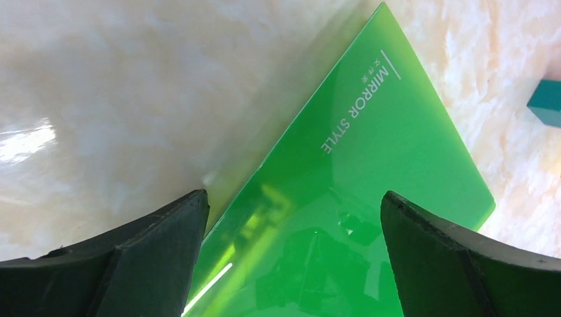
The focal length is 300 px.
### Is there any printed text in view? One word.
Yes

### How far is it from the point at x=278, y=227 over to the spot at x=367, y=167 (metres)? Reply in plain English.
Between the point at x=278, y=227 and the spot at x=367, y=167, the distance is 0.068 meters.

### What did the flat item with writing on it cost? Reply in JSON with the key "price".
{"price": "can't tell from the photo"}

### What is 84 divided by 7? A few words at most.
Twelve

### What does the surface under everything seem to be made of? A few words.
Polished stone or tile

